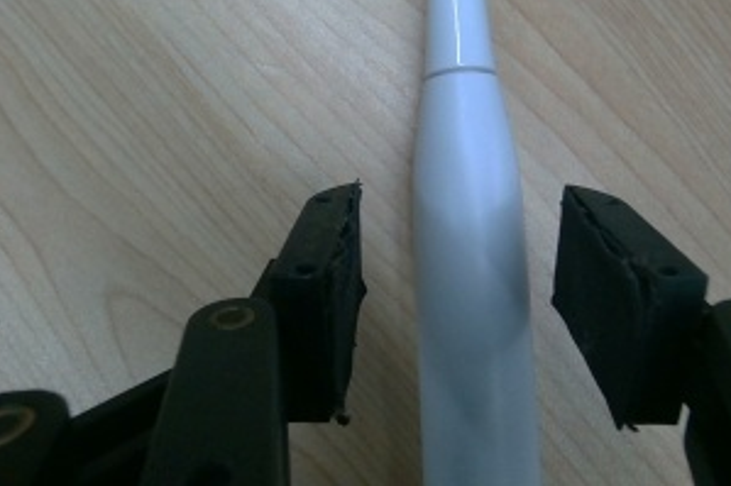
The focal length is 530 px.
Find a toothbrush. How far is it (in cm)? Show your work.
Location: (473, 267)
Opposite edges: (414, 197), (519, 190)
Size in pixels = √((519 − 414)² + (197 − 190)²) = 105 px
Physical size ≈ 1.9 cm
Depth = focal length × physical size / size in pixels = 530 × 1.9 / 105 = 9.6 cm
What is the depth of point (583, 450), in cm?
12.8
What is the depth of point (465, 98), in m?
0.096
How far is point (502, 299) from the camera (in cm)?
9.2
